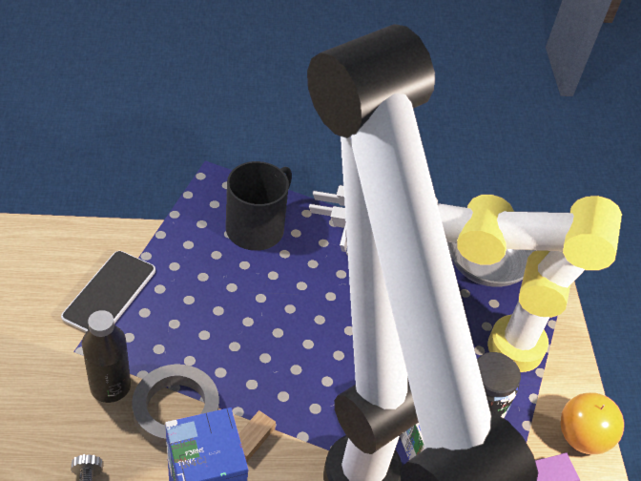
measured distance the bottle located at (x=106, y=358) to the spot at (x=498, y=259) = 510 mm
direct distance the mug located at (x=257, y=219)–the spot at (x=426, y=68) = 614 mm
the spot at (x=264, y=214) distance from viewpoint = 1331 mm
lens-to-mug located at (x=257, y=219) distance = 1336 mm
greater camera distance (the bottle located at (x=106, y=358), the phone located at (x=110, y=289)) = the phone
